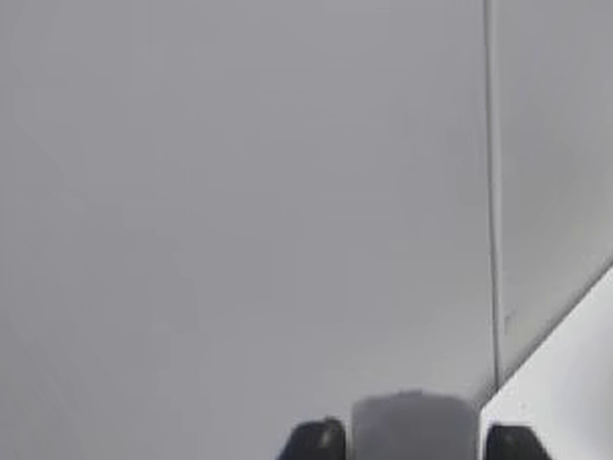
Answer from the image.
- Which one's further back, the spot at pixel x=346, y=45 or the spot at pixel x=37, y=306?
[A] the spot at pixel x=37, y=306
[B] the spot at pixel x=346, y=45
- [B] the spot at pixel x=346, y=45
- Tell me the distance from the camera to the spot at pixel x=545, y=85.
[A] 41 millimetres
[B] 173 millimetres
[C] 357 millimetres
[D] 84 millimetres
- [C] 357 millimetres
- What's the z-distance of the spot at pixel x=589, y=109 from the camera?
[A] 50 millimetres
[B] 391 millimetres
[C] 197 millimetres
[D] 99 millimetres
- [B] 391 millimetres
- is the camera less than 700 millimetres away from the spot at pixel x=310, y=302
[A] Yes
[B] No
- [A] Yes
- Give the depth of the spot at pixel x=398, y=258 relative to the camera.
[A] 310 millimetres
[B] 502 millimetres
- [A] 310 millimetres
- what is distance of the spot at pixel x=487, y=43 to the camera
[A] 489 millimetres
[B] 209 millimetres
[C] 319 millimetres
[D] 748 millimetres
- [C] 319 millimetres
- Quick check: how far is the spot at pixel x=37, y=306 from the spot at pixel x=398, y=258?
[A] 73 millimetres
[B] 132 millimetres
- [B] 132 millimetres
